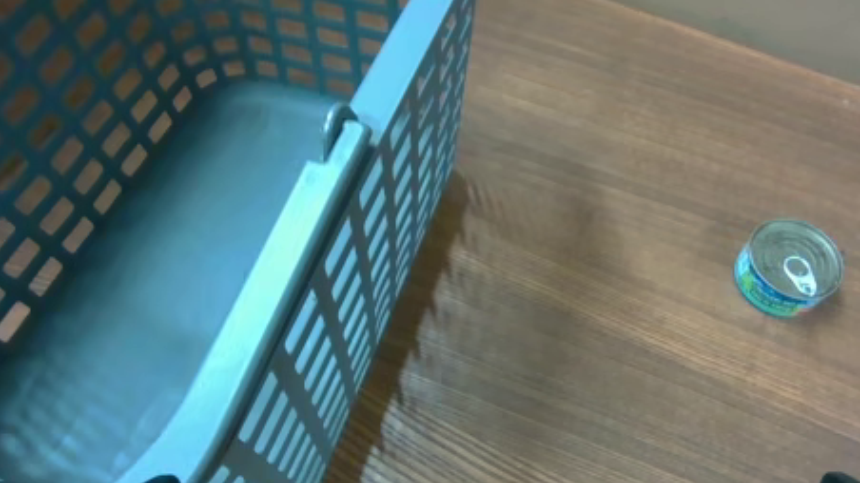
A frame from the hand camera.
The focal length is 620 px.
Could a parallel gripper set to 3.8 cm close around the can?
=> no
